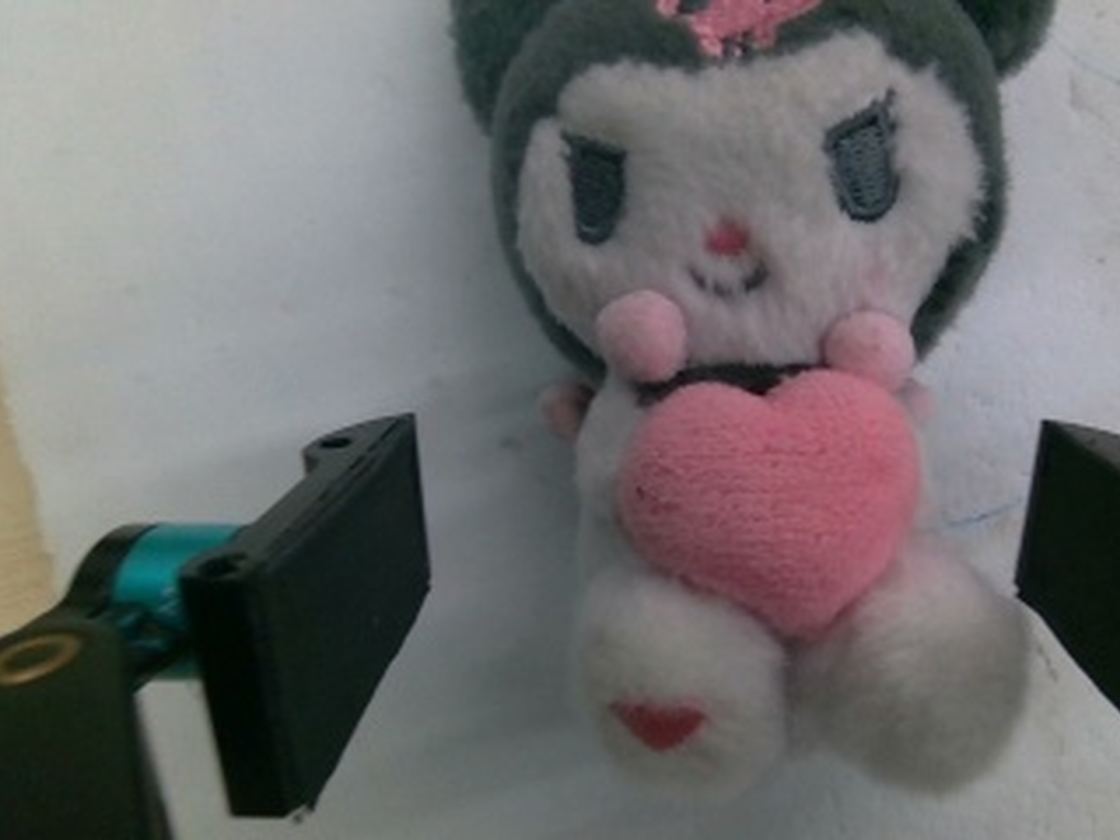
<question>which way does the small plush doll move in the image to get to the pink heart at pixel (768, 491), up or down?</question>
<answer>down</answer>
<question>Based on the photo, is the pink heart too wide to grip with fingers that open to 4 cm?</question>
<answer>no</answer>
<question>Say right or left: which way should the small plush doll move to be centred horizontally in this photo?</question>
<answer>left</answer>
